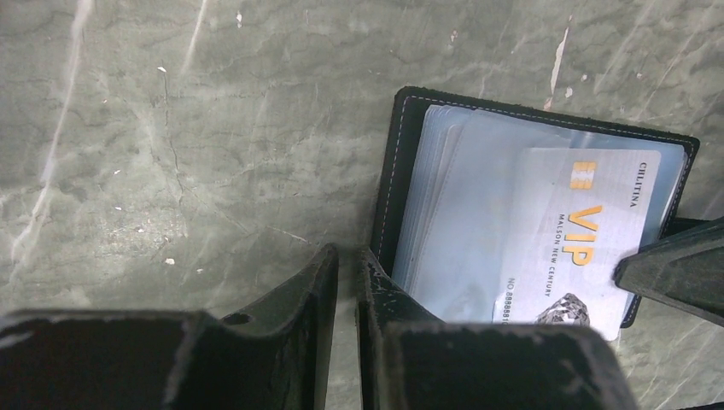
Q1. Pushing the white credit card @ column 581, row 198 from its left side in the image, would it travel toward the edge or the middle of the photo?
A1. the edge

Q2. If someone looks at a mirrored copy of this photo, which side, right or left, should they search for the white credit card @ column 581, row 198?
A2. left

